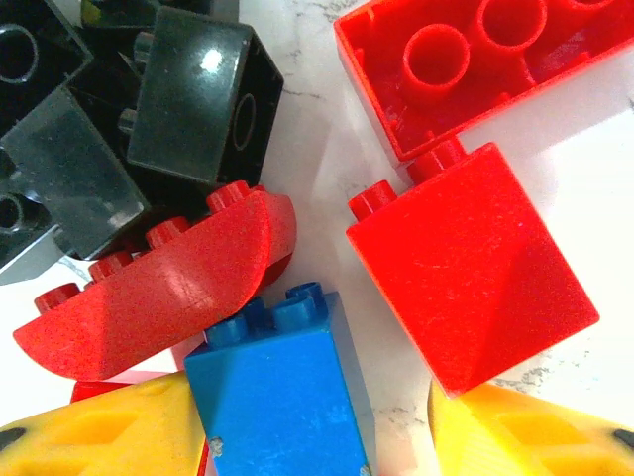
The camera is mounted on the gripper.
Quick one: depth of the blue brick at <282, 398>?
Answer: 7.9 centimeters.
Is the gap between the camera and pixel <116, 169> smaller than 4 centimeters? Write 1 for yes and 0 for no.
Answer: 0
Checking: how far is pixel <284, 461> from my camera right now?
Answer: 8.0 centimeters.
